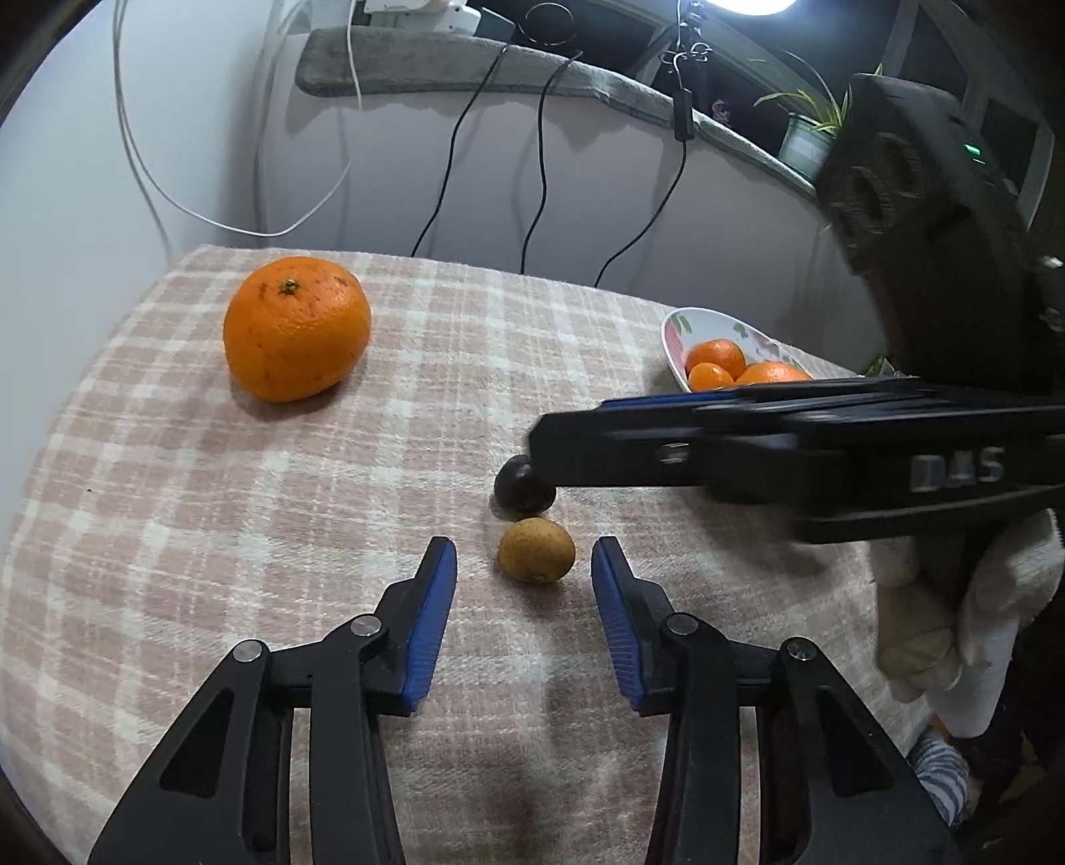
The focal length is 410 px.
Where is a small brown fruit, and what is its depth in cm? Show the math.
Position in the image: (538, 551)
Endpoints: (498, 549), (575, 549)
Span in the image = 575 − 498 = 77 px
Real span ≈ 2.7 cm
Depth = focal length × real span / span in the image = 410 × 2.7 / 77 = 14.4 cm
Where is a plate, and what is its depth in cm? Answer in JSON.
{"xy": [689, 325], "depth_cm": 27.0}
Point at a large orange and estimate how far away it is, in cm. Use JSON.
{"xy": [297, 319], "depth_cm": 14.0}
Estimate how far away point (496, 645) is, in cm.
12.7
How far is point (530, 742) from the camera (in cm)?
10.7
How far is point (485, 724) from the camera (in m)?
0.108
